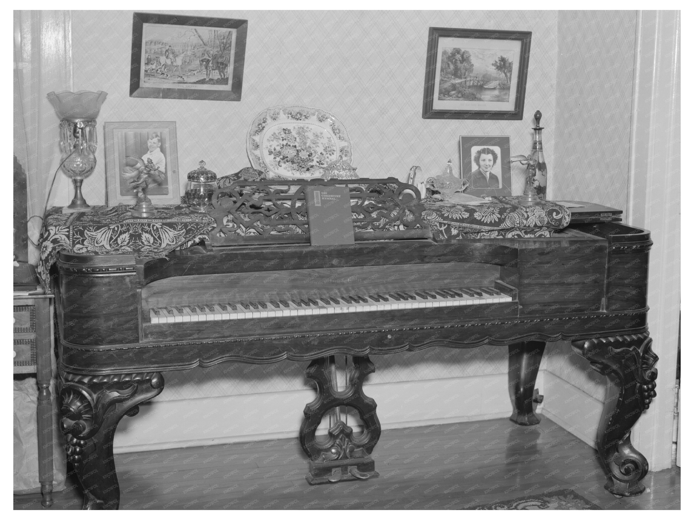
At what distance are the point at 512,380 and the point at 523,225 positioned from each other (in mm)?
1208

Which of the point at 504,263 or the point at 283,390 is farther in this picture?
the point at 283,390

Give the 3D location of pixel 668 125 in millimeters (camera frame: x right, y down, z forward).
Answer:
(1288, -538, 3154)

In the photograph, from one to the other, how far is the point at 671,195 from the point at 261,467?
2058mm

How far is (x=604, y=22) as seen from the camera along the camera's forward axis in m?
3.47

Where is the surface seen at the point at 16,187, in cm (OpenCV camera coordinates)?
(-126, -28, 301)

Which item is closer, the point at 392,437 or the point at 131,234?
the point at 131,234

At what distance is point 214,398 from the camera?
3609 mm

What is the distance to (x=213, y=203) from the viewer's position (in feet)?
8.91

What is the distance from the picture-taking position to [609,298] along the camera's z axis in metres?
2.99

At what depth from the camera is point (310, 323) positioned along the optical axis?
2.74m

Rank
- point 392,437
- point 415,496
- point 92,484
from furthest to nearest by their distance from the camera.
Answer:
point 392,437 → point 415,496 → point 92,484

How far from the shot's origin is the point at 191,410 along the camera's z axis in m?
3.59

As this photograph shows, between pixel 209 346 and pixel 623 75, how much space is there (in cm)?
207

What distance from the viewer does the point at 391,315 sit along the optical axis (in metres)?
2.81

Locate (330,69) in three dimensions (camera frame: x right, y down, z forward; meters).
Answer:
(-0.07, -0.85, 3.51)

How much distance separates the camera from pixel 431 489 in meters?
3.20

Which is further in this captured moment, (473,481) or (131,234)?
(473,481)

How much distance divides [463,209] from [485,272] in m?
0.27

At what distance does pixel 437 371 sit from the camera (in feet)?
12.7

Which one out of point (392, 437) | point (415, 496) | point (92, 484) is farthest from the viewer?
point (392, 437)

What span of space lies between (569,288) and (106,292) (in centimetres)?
166

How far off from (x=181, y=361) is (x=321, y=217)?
693 mm
